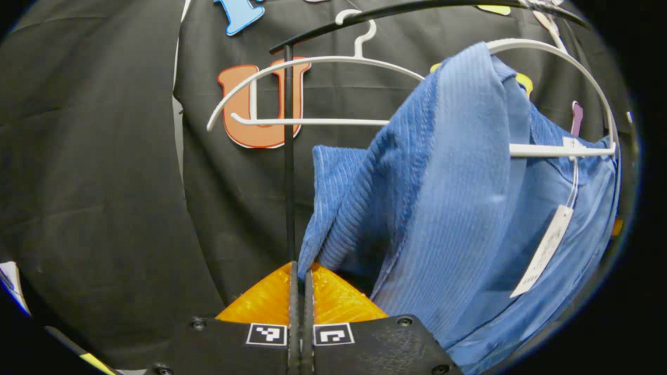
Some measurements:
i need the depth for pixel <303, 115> About 52.5 centimeters
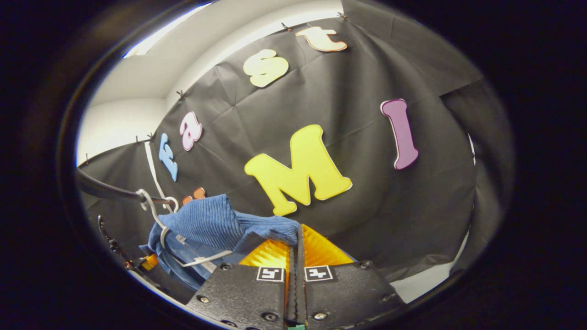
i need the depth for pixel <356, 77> About 43.4 centimeters
